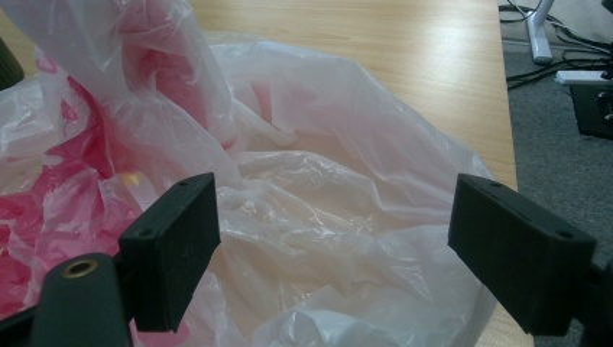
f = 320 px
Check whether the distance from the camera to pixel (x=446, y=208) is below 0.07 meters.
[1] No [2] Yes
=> 1
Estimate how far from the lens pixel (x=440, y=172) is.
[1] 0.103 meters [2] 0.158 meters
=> 2
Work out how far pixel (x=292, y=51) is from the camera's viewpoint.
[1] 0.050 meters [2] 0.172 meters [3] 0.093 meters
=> 2
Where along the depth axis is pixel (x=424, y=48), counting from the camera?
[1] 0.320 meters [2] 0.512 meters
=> 1
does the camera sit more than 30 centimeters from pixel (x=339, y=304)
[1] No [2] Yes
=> 1
